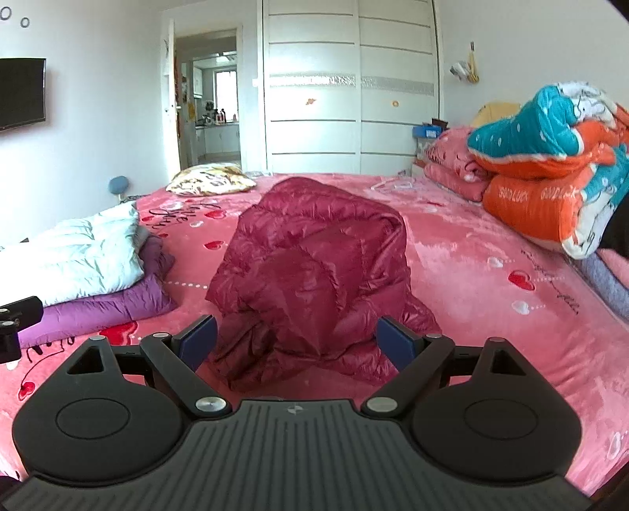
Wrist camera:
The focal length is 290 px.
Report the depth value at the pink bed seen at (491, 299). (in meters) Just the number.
0.523

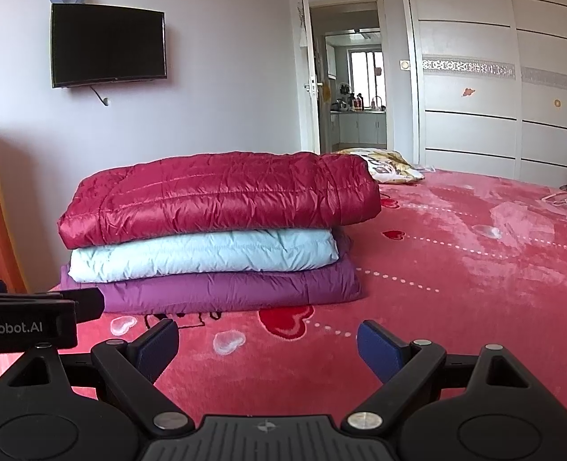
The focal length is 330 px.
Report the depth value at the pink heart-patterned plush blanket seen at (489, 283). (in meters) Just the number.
0.510

